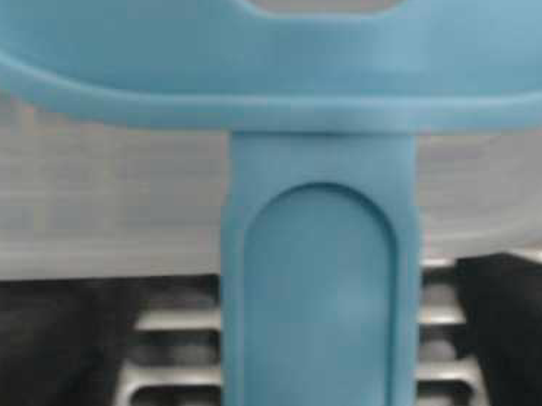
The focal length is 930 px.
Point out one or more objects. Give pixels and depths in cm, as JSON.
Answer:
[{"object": "blue handle", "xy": [323, 359], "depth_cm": 11.5}]

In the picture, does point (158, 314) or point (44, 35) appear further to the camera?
point (158, 314)

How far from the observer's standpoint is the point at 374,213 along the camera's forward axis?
0.12 meters

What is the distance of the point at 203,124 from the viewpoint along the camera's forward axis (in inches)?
4.22

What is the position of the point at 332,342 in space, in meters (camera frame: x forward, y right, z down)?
(0.114, 0.008, 0.017)

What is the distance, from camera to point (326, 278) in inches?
4.47

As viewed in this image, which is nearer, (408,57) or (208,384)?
(408,57)

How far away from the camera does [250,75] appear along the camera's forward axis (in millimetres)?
109

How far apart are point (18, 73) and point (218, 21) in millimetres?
24

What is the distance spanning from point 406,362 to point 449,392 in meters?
0.11

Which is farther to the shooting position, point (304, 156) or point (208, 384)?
point (208, 384)

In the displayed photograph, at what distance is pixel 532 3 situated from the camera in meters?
0.11

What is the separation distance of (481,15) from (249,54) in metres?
0.03

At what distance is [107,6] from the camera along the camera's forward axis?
10.9 cm

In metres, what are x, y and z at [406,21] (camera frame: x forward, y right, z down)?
(0.108, 0.016, -0.021)

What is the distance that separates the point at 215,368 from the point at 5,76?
0.12 metres

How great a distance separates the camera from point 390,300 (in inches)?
4.44

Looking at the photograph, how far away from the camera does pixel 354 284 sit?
0.11 meters
